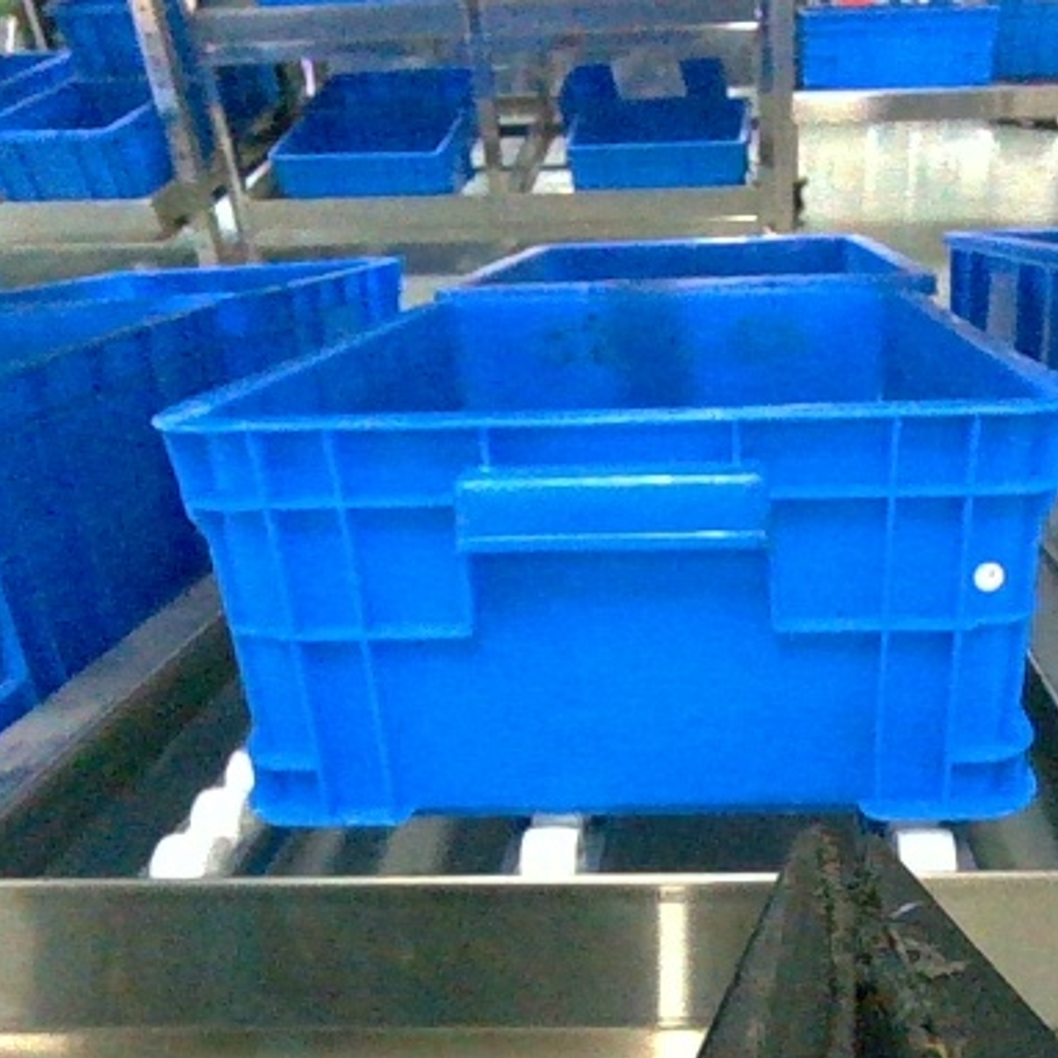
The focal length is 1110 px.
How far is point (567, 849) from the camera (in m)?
0.43
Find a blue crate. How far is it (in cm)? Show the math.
Position in the image: (691, 551)
Endpoints: (215, 555), (1038, 548)
Apparent span = √((1038 − 215)² + (555 − 548)²) = 823 px
Real span ≈ 28.8 cm
Depth = focal length × real span / apparent span = 1110 × 28.8 / 823 = 38.8 cm
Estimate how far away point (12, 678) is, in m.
0.50
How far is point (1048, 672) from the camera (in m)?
0.51
